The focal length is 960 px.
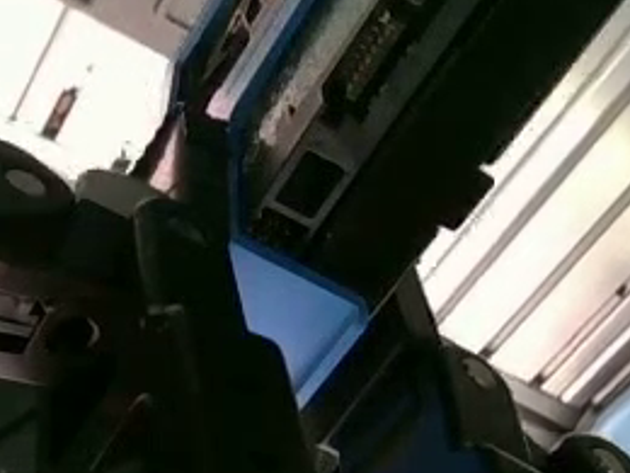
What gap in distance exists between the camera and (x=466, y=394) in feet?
0.405

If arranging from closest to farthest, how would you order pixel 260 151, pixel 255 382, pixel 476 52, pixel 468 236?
1. pixel 255 382
2. pixel 476 52
3. pixel 260 151
4. pixel 468 236

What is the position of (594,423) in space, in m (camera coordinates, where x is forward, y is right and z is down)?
(0.559, 0.158, 0.106)

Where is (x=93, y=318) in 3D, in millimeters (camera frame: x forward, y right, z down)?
(113, -26, 10)

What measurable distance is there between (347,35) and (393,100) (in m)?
0.011

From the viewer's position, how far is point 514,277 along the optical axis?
547mm

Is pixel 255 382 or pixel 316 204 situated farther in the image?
pixel 316 204

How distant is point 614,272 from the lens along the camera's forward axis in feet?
1.802

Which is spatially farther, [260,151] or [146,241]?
[260,151]

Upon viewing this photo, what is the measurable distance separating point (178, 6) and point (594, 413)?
330 mm

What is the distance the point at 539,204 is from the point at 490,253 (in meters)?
0.037

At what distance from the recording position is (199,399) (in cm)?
8.8

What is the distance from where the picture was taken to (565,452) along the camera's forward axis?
0.129 m

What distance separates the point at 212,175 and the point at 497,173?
1.288 feet

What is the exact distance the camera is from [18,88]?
0.471 metres

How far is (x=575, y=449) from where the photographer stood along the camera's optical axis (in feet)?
0.422

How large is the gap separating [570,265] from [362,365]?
0.426 metres

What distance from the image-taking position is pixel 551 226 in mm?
531

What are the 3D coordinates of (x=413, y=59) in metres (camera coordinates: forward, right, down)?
(0.122, 0.012, -0.022)

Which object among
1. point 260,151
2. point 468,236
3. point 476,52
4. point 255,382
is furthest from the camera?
point 468,236

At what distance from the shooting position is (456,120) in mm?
123

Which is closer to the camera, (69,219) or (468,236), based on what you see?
(69,219)

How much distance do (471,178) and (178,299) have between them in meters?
0.045
